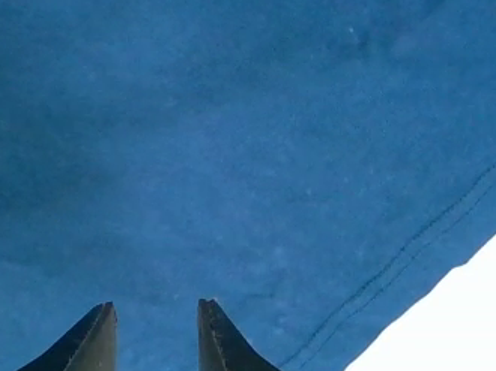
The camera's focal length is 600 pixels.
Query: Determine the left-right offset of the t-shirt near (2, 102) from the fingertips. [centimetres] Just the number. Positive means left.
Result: +5.8
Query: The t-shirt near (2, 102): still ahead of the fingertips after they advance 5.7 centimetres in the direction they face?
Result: yes
